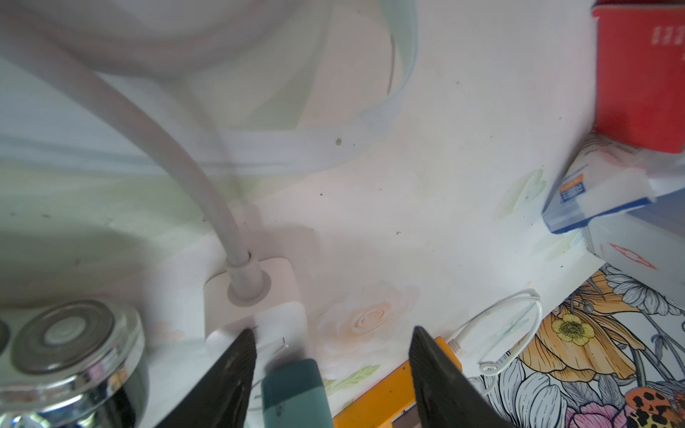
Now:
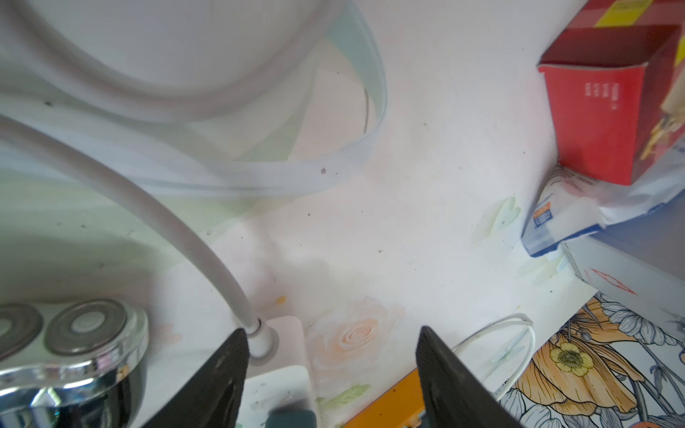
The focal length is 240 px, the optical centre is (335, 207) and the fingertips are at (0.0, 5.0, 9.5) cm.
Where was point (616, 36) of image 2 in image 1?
out of view
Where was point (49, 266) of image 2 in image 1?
[10, 264]
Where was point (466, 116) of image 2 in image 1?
[504, 73]
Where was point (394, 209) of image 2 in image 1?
[415, 186]
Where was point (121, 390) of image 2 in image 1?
[119, 401]
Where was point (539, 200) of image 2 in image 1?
[569, 172]
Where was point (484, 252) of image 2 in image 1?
[503, 229]
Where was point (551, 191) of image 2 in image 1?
[585, 162]
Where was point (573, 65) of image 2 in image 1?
[641, 4]
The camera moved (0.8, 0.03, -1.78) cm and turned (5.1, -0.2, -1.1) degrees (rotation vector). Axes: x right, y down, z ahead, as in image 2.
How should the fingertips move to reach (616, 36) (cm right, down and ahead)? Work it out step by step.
Match in image 1: out of view, so can't triangulate
Estimated depth ~ 12.0 cm
Right of the camera ~ 14.1 cm
Down from the camera ~ -8.0 cm
Offset = (right, down, depth) - fingertips = (14.1, -8.0, 12.0) - (0.0, 5.0, 9.5) = (14.1, -13.0, 2.5) cm
If I closed now, would that point be between the fingertips? no
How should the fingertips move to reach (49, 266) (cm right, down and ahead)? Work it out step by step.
Match in image 1: (10, 264)
Lens distortion: small
Corrected for the turn = (10, 264) rotated by (-5.1, 0.2, 1.1) degrees = (3, 280)
Parallax in x = 3 - 49 = -46 px
Pixels from centre = 3 - 335 = -332 px
Depth = (focal length * move right - pixels from centre * move ahead) / parallax = (240 * 0.8 - (-332) * (-1.78)) / (-46) = (192 - 590.96) / (-46) = -398.96 / (-46) = 8.7 cm
Right of the camera = (x - centre x) * depth / focal length = (49 - 335) * 8.7 / 240 = -10.4 cm
Down from the camera = (y - centre y) * depth / focal length = (266 - 207) * 8.7 / 240 = 2.1 cm
Offset = (right, down, depth) - fingertips = (-10.4, 2.1, 8.7) - (0.0, 5.0, 9.5) = (-10.4, -2.9, -0.8) cm
If I closed now, would that point be between the fingertips? no
